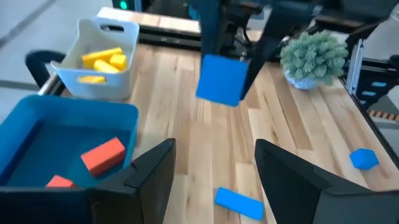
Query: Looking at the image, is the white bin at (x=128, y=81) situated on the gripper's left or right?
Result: Left!
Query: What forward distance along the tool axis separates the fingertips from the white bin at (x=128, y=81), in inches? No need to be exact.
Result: It's 12 in.
